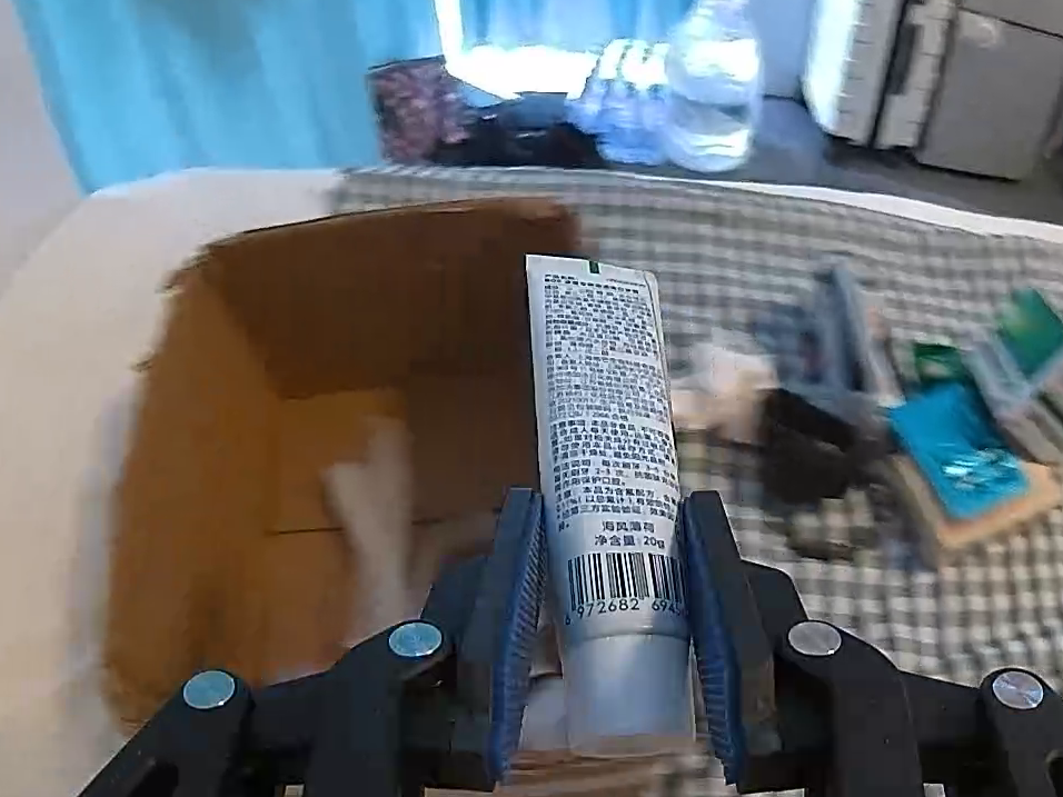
Suppose the green checked cloth at column 1057, row 626 gets bumped rightward in the photo. Does that move it toward the centre? No
If this photo were rotated 90 degrees counterclockwise, would the green checked cloth at column 1057, row 626 end up nearer the bottom or top? Top
With the camera turning leftward, would whatever is at the centre of the current view leave the shot later or earlier than the open cardboard box at column 214, row 422? Earlier
